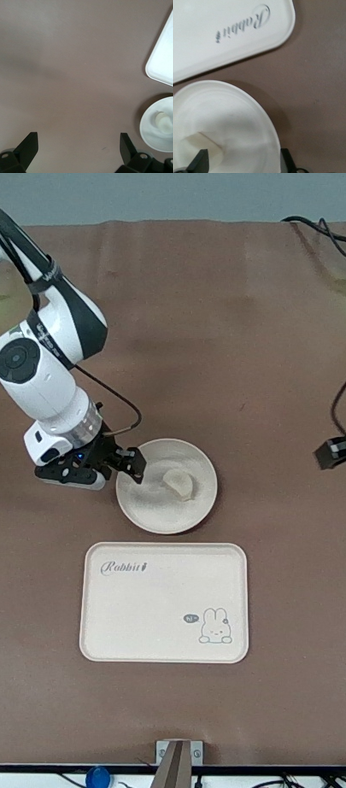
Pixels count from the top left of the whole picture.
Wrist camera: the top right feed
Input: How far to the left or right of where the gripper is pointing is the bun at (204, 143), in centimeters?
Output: 6.0 centimeters to the left.
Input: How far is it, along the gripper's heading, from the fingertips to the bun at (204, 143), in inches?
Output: About 2.4 inches along the axis.
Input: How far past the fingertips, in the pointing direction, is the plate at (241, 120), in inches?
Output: That'd be 2.2 inches.
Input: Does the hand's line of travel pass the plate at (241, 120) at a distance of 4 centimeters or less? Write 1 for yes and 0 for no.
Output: 1
